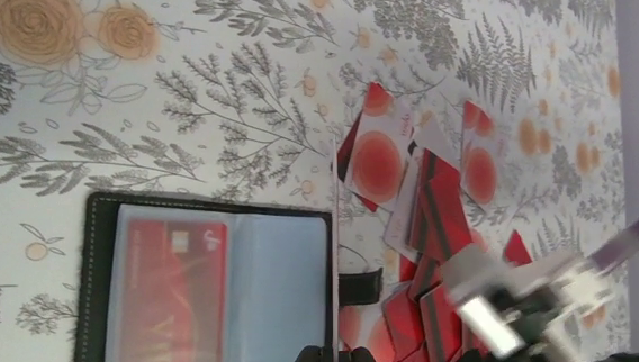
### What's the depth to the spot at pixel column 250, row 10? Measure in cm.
30.0 centimetres

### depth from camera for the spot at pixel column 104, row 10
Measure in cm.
24.4 centimetres

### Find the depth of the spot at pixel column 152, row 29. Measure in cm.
26.0 centimetres

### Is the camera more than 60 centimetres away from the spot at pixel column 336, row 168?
No

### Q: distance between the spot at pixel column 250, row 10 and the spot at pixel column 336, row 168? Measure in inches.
4.5 inches

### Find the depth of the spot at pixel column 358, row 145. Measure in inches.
13.8 inches

